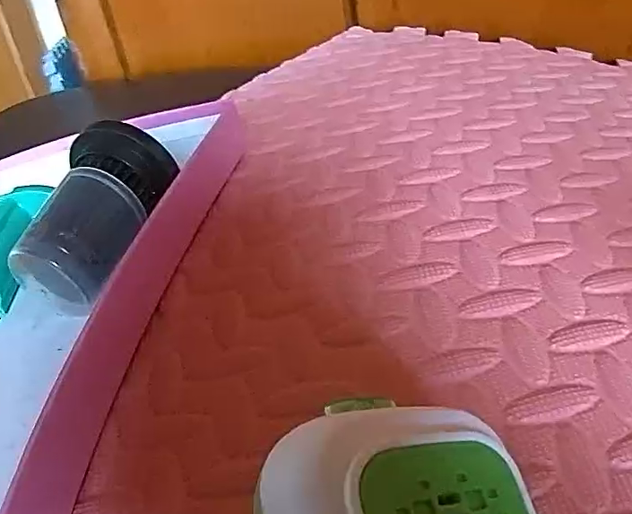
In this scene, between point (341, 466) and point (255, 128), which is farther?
point (255, 128)

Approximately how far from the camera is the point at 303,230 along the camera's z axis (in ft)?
0.738

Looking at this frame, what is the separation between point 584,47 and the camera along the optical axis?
1.202ft

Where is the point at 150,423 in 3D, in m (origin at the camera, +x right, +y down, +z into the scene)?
(-0.053, 0.049, 0.162)

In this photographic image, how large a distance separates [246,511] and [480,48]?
0.360 meters

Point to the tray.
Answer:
(109, 367)

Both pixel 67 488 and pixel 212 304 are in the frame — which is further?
pixel 212 304

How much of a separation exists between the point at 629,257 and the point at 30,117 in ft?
2.591

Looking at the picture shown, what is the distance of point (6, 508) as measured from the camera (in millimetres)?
111

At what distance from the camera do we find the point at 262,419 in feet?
0.509

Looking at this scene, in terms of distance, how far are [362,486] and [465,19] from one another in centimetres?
42.3

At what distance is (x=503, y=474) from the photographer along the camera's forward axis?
3.53 inches

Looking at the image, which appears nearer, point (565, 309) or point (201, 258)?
point (565, 309)

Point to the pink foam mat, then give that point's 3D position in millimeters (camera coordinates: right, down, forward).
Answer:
(522, 223), at (79, -15, 205)

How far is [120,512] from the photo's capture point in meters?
0.139

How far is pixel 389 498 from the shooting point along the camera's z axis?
0.082 m

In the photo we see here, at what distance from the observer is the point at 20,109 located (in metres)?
0.813

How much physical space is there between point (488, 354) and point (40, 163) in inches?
11.33

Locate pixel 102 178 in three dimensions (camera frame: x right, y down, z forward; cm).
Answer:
(-8.5, -3.5, 20.9)
